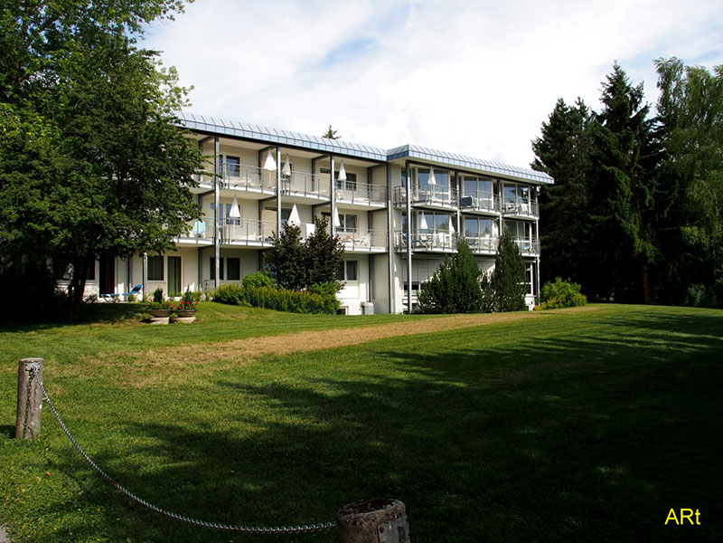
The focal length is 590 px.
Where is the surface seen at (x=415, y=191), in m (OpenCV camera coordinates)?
(3.30, -4.91, 36.38)

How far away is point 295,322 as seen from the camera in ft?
64.0

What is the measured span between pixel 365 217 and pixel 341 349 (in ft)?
81.7

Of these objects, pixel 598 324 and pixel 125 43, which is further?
pixel 125 43

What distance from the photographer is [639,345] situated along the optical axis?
1288 cm

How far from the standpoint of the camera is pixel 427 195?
120 feet

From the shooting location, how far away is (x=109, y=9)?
23547 mm

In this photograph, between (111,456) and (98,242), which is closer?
(111,456)

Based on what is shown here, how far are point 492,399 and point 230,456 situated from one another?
3617 mm

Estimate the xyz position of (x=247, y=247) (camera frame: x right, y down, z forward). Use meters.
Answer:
(-6.00, -1.26, 31.08)

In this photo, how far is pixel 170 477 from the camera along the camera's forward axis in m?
5.30

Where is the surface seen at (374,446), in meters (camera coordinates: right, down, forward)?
(0.13, 1.76, 5.98)

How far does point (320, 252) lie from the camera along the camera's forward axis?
1116 inches

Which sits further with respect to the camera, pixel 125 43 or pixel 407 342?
pixel 125 43

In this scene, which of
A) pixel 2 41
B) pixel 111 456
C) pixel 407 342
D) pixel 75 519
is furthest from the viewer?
pixel 2 41

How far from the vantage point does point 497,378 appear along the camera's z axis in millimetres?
9195

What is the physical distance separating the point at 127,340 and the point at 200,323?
4515mm

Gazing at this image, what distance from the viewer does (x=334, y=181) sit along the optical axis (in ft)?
112

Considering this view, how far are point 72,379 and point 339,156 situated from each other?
2533cm

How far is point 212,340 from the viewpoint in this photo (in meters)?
14.5

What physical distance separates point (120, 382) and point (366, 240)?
85.6 feet

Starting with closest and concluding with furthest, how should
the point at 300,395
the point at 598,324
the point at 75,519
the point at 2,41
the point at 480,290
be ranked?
the point at 75,519 → the point at 300,395 → the point at 598,324 → the point at 2,41 → the point at 480,290

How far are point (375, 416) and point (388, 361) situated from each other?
3.98 m
